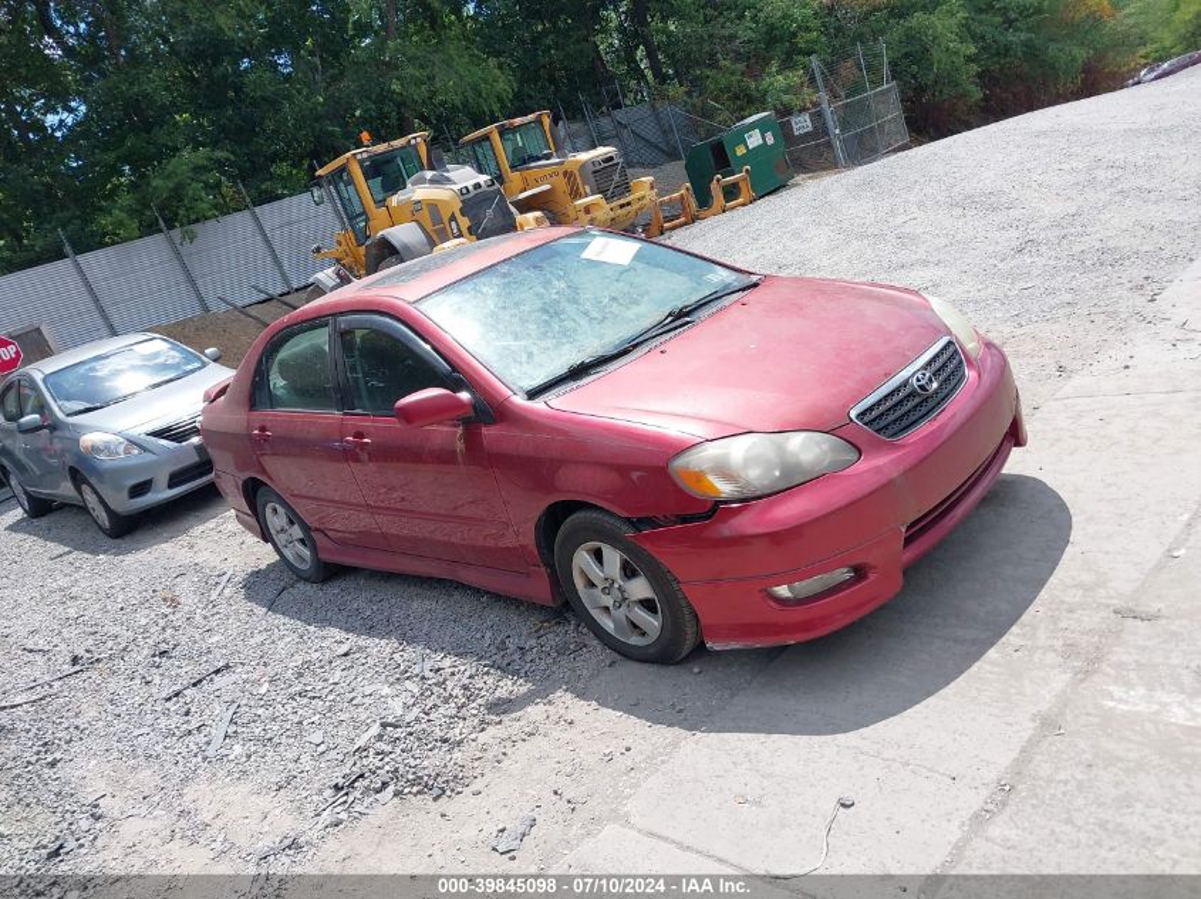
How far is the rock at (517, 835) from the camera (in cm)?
324.6
